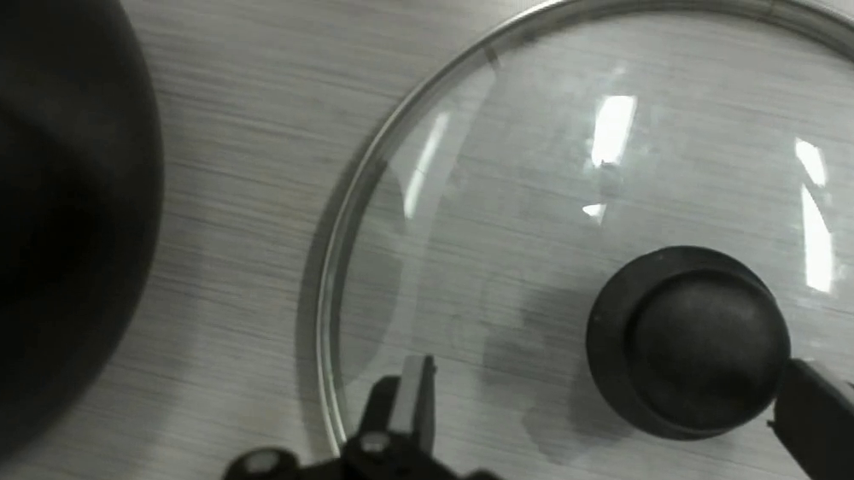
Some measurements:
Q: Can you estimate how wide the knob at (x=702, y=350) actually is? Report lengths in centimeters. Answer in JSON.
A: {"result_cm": 5.7}
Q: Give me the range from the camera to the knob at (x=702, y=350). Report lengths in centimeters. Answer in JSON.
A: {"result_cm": 17.8}
